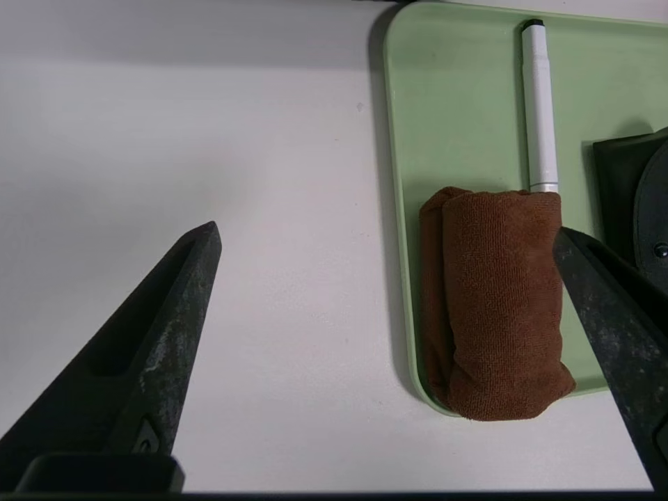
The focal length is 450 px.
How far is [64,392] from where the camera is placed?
0.07 meters

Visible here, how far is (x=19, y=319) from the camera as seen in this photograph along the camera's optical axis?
0.771 ft

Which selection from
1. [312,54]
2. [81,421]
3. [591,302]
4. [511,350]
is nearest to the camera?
[81,421]

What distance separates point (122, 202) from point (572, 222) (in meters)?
0.30

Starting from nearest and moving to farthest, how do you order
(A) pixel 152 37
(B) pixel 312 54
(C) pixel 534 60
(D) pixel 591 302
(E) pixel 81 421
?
(E) pixel 81 421
(D) pixel 591 302
(A) pixel 152 37
(B) pixel 312 54
(C) pixel 534 60

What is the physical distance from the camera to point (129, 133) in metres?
0.25

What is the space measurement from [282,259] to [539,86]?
0.21m

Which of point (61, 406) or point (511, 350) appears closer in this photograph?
point (61, 406)

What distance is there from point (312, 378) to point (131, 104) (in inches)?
7.41

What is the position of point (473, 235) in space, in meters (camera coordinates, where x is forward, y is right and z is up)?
(0.242, 0.076, 0.008)

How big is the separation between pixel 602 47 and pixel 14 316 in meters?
0.43

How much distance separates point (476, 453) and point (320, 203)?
191 millimetres

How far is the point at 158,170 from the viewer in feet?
0.84

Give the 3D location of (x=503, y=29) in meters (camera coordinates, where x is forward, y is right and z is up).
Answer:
(0.313, 0.120, 0.157)

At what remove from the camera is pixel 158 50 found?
0.858 feet

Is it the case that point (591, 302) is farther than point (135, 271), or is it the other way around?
point (135, 271)

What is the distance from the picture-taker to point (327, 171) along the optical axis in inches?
10.98

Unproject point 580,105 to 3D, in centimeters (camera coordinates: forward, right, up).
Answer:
(32.5, 18.4, 10.8)

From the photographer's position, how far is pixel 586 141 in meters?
0.32

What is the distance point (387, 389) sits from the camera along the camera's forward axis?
277 millimetres

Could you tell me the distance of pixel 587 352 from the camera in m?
0.31

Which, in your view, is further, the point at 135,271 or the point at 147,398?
the point at 135,271

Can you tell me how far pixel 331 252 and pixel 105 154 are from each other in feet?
0.45
